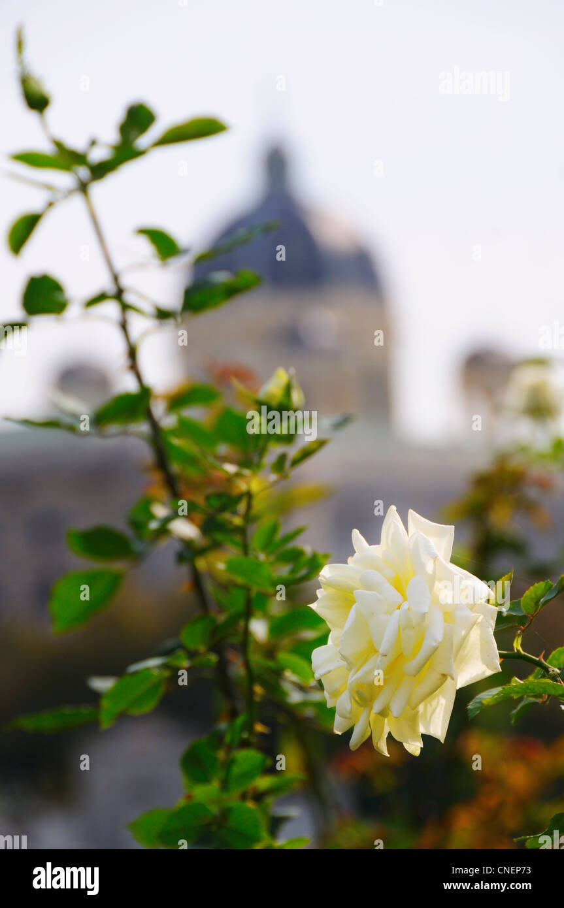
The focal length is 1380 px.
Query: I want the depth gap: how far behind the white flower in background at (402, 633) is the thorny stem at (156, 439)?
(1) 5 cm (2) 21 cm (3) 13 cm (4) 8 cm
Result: 2
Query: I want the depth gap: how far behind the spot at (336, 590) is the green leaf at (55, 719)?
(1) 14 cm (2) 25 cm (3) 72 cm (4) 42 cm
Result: 1
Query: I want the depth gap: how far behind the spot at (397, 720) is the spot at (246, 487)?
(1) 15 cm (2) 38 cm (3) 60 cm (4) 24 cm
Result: 1
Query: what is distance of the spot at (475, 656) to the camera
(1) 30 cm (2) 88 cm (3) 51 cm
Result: 3
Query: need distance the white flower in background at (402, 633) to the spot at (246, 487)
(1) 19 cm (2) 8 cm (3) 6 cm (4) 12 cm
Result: 1
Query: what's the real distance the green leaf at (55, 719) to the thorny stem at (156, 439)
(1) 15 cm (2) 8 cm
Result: 1
